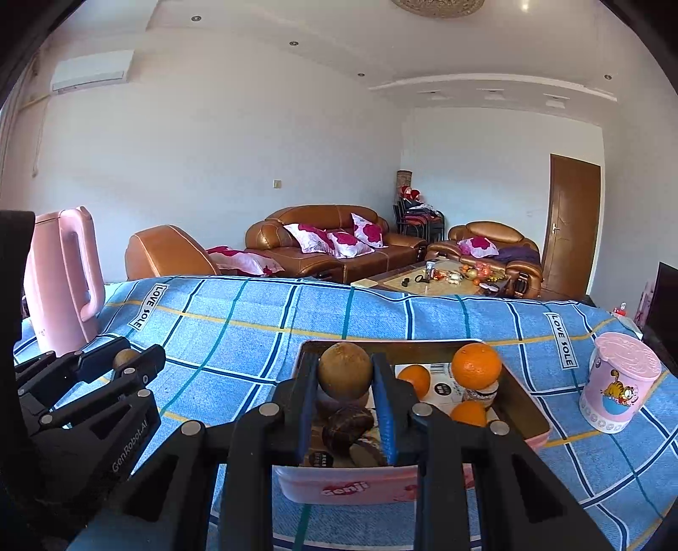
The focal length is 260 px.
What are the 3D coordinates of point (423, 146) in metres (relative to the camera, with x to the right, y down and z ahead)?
(1.409, -2.497, 3.811)

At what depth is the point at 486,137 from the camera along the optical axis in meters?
3.119

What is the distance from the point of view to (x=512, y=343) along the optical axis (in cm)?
28.0

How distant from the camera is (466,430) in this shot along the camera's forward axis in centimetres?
6.5

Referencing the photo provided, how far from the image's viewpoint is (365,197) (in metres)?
3.644

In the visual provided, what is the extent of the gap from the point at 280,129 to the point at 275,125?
68mm

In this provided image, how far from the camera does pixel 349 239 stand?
262.7 centimetres

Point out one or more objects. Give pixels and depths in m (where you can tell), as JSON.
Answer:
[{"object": "glossy orange", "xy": [476, 365], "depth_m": 0.195}, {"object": "pink cartoon cup", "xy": [618, 388]}]

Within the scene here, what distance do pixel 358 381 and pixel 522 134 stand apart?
454.0 centimetres

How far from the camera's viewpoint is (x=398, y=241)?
129.91 inches

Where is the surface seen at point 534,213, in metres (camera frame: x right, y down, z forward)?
(2.881, -1.178, 2.990)

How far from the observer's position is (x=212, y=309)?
0.336 m

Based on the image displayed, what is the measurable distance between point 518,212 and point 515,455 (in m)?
4.240

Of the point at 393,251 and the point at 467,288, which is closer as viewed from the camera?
the point at 467,288

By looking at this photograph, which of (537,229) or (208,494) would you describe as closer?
(208,494)

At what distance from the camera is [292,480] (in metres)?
0.119

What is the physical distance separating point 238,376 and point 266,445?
222 mm

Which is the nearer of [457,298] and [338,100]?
[457,298]
